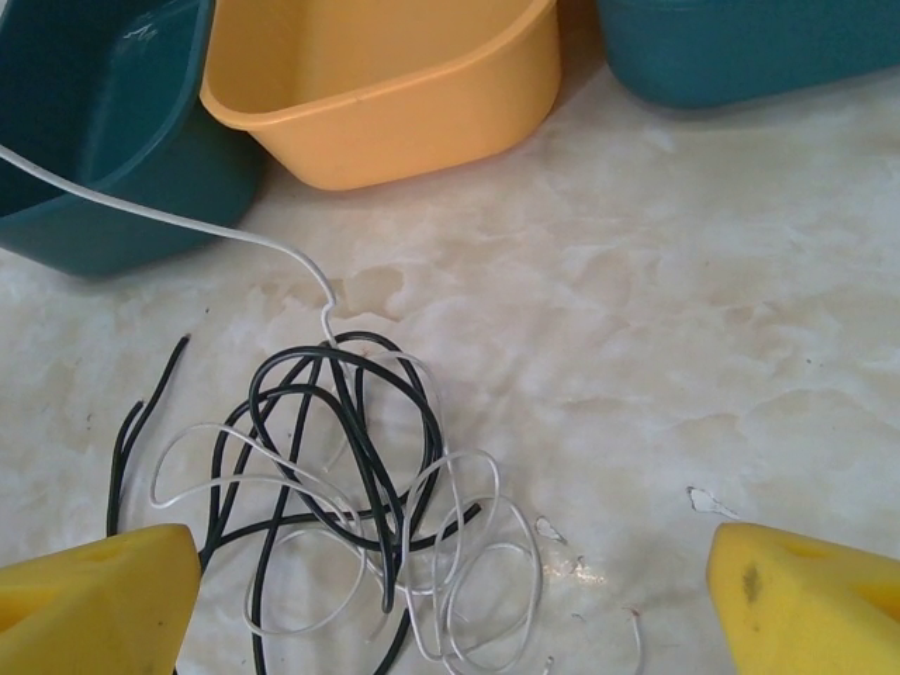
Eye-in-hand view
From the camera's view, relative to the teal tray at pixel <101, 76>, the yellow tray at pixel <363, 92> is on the right.
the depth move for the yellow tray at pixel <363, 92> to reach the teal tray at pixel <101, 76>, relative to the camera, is farther
